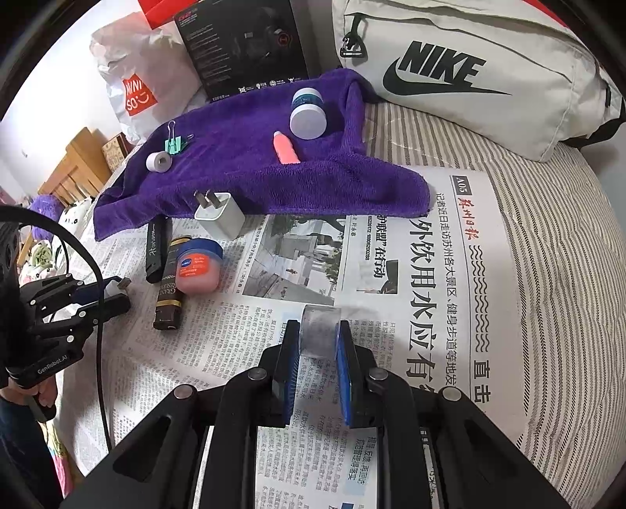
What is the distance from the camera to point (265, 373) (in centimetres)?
7.6

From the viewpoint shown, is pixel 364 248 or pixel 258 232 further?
pixel 258 232

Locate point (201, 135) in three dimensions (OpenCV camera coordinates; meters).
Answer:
(-0.176, -0.198, 0.294)

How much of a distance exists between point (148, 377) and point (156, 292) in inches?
2.80

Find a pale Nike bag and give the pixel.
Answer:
[470, 71]

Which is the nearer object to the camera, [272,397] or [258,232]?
[272,397]

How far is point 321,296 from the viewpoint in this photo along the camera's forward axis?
141mm

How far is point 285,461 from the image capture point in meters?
0.094

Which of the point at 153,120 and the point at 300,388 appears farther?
the point at 153,120

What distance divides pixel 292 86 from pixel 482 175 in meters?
0.256

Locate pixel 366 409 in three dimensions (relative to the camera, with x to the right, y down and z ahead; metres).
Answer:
(0.015, 0.044, 0.065)

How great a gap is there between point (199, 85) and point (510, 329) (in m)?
0.577

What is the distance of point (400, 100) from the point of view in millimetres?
230

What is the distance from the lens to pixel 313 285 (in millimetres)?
146

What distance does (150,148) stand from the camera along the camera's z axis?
0.282 metres

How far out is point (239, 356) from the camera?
130mm

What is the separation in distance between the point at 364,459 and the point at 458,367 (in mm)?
67

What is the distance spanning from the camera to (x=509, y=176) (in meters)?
0.163
